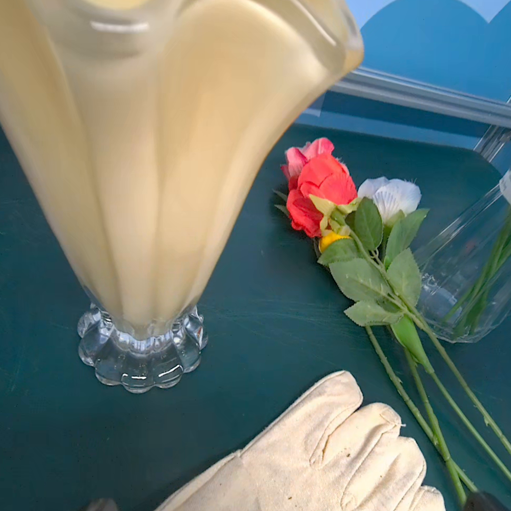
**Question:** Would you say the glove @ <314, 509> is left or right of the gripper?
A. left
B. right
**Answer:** B

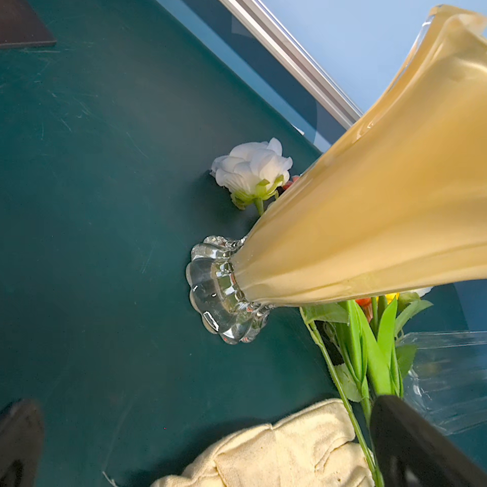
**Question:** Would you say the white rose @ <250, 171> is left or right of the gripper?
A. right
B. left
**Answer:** A

